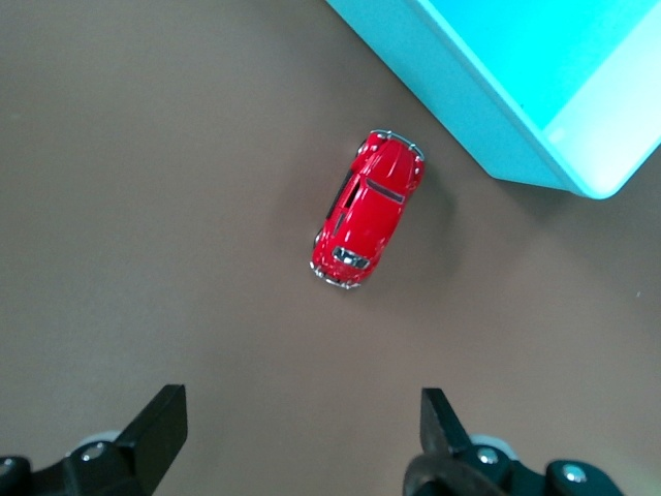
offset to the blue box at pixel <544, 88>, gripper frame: 0.174 m to the right, 0.166 m up, 0.157 m forward
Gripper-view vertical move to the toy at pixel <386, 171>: up
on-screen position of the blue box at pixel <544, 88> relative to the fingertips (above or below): above
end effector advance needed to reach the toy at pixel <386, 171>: 0.081 m
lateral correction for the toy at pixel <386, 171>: right
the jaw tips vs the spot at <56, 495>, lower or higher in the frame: higher
